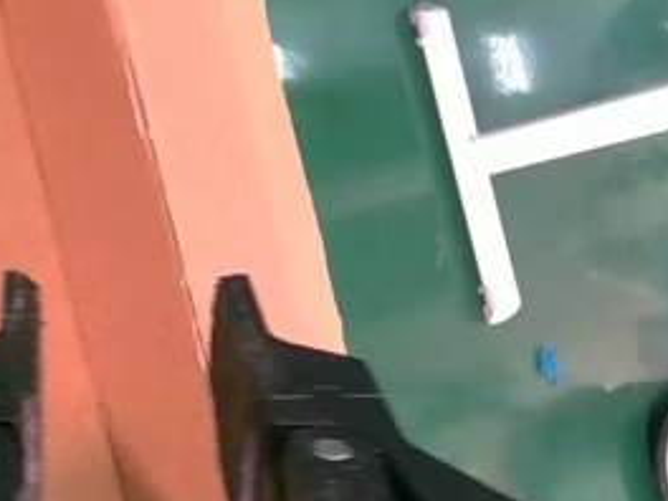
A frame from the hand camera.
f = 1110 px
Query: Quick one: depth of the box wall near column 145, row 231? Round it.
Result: Maybe 33 centimetres.
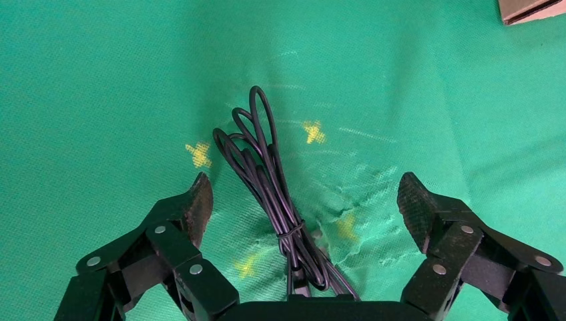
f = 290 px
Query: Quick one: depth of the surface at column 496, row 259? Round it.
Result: Maybe 9 centimetres.
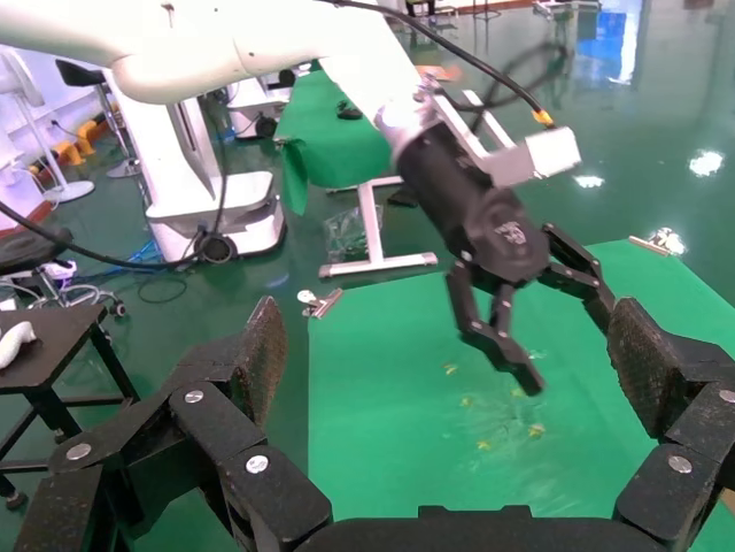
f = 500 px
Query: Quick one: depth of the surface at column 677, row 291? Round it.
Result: Maybe 73 centimetres.
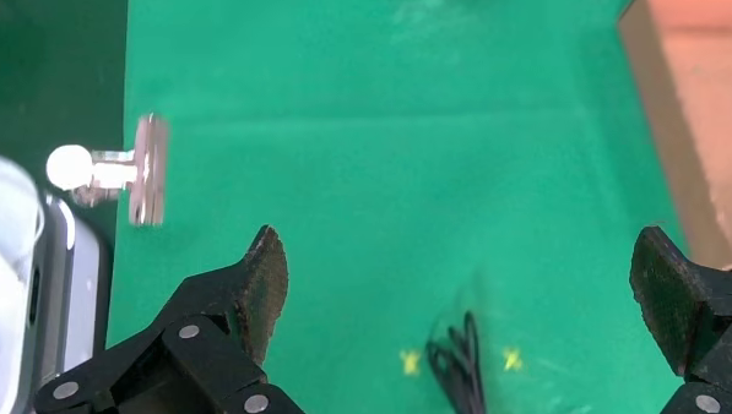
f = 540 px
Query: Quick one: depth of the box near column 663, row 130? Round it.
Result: Maybe 41 centimetres.
